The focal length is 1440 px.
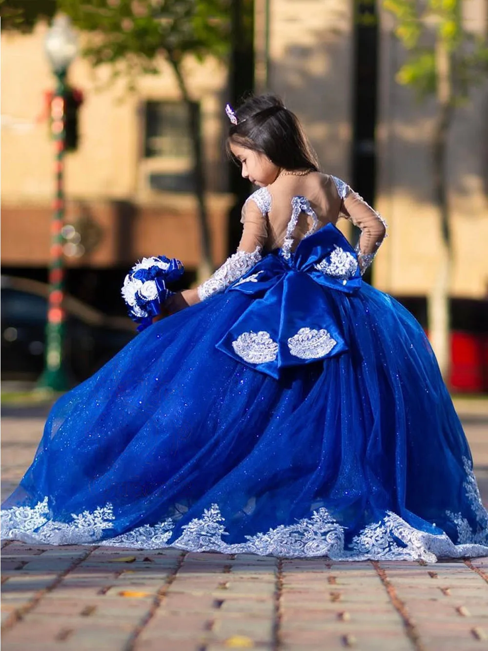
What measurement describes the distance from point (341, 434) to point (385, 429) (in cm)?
18

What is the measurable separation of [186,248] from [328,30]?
4946mm

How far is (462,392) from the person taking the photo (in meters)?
21.2

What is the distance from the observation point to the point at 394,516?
538 cm

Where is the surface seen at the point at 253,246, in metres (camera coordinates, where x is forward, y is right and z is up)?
(5.87, 0.04, 0.32)

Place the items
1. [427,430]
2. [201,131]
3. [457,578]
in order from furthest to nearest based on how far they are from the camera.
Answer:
[201,131]
[427,430]
[457,578]

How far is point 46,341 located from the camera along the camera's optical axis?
66.4ft

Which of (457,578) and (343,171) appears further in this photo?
(343,171)

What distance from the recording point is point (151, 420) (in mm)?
5590

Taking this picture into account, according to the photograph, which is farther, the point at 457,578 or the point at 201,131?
the point at 201,131

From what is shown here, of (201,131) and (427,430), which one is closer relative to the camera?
(427,430)

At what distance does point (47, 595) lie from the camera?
4.17 m

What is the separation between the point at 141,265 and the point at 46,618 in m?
2.32

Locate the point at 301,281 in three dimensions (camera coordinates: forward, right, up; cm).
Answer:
(585, 24, 18)

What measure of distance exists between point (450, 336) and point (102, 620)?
18.3 metres

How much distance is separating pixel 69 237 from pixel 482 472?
13.6 metres

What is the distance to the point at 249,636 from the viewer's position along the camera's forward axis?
12.1 feet

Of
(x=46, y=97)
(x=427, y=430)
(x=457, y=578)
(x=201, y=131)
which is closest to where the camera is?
(x=457, y=578)

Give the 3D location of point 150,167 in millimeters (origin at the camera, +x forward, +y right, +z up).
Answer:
(26266, -1708, 2890)

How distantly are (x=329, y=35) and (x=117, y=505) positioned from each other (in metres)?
22.4

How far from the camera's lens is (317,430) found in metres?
5.55

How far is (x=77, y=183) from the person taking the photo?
86.6ft

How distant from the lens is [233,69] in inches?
1052
